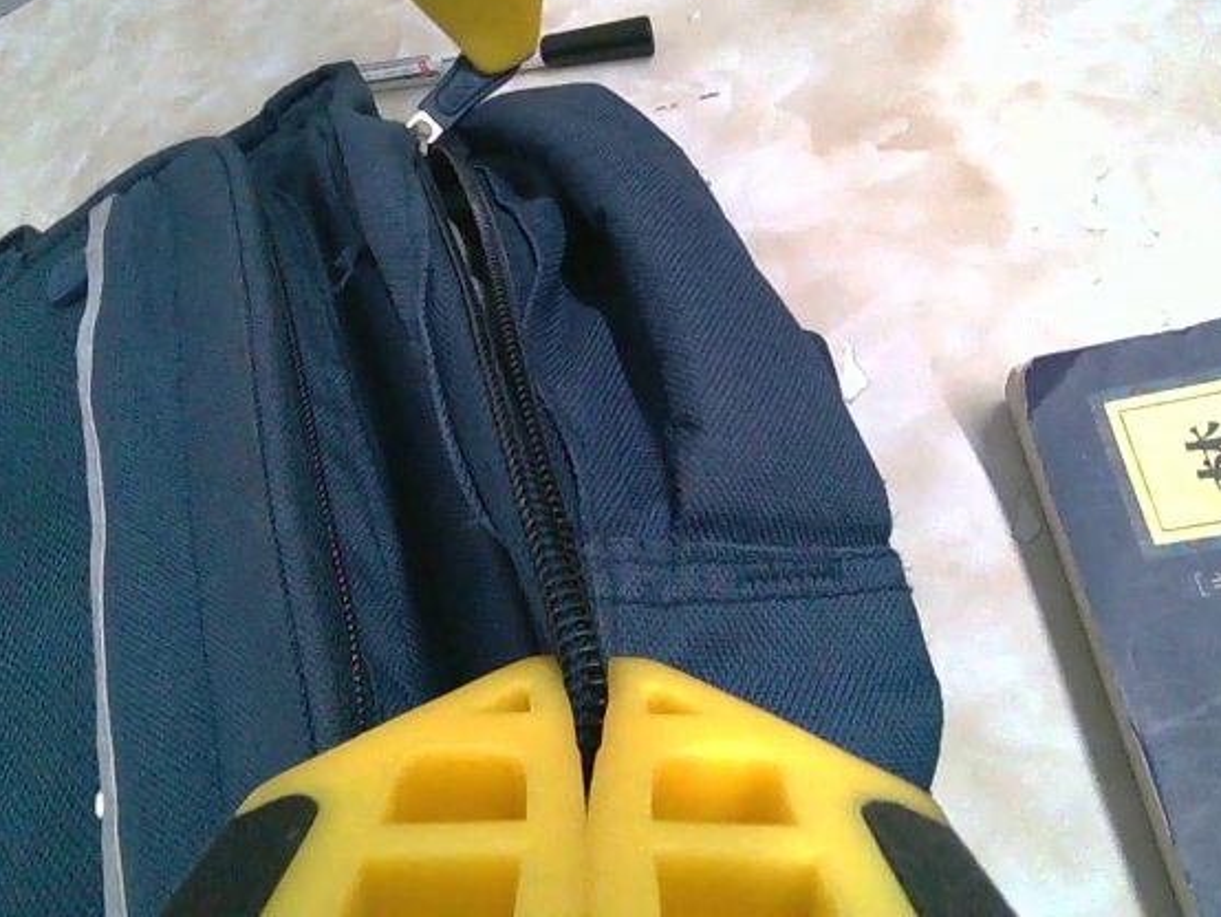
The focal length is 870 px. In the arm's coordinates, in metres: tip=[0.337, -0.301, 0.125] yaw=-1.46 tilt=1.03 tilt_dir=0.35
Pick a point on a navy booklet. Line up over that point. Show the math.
Navy booklet: pixel (1193, 589)
Spot straight below the gripper: (778, 801)
Error right in the image ≈ 0.084 m
Error up in the image ≈ 0.033 m
Image right, in the arm's axes = (cos(yaw), sin(yaw)) = (cos(-1.46), sin(-1.46)) = (0.111, -0.994)
Image up, in the arm's axes = (-sin(yaw), cos(yaw)) = (0.994, 0.111)
Move = error right * image right + error up * image up = 0.084 * (0.111, -0.994) + 0.033 * (0.994, 0.111) = (0.042, -0.080) m
Goal = tip + move = (0.337, -0.301) + (0.042, -0.080) = (0.379, -0.381) m
Distance to move = sqrt(0.042^2 + (-0.080)^2) = 0.090 m
Lined up before the move (within 0.02 m)? 0.090 >= 0.02, so no
